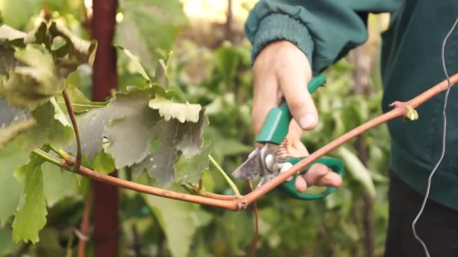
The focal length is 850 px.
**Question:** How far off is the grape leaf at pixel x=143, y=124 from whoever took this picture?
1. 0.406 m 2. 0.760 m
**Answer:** 2

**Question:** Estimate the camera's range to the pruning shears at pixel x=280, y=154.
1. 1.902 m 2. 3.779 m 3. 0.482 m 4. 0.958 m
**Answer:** 4

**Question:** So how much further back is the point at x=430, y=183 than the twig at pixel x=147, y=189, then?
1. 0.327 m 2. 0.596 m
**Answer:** 1

